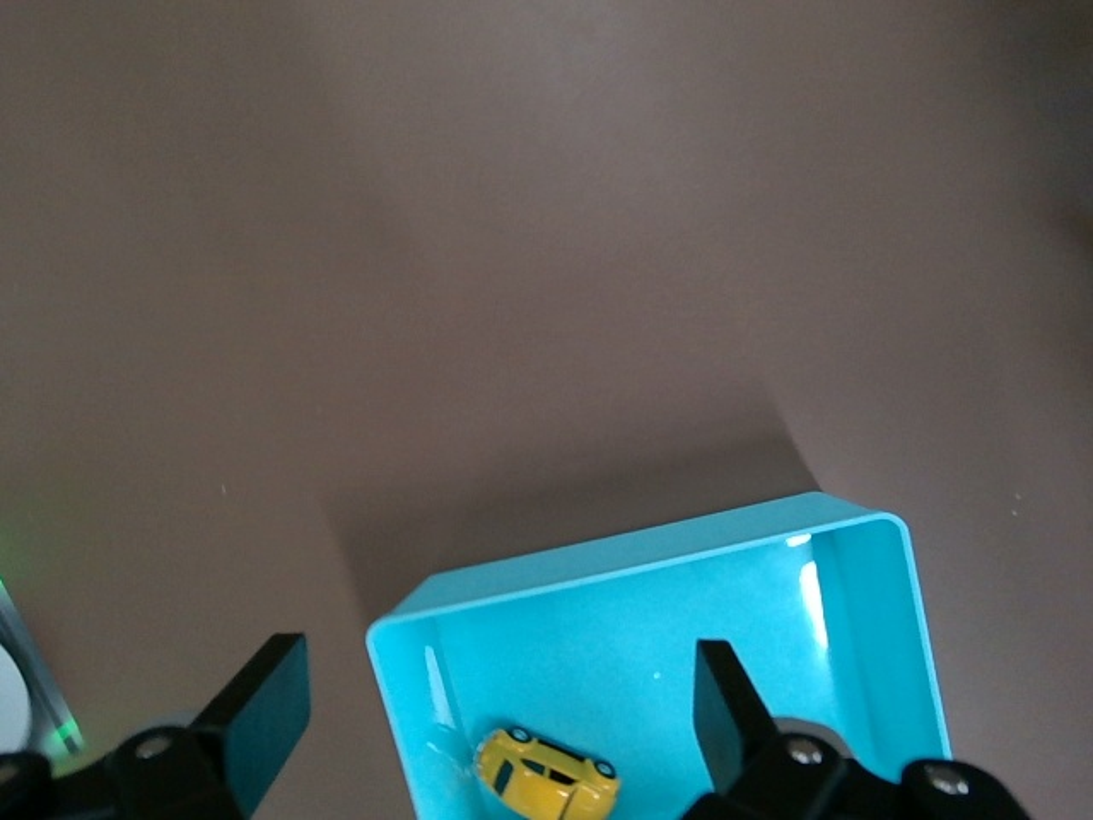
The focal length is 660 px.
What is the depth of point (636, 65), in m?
0.441
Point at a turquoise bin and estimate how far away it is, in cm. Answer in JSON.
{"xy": [567, 641], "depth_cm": 48.7}
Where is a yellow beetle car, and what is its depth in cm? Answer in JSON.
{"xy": [543, 781], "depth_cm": 45.8}
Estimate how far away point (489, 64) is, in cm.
44.6
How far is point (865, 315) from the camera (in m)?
0.451
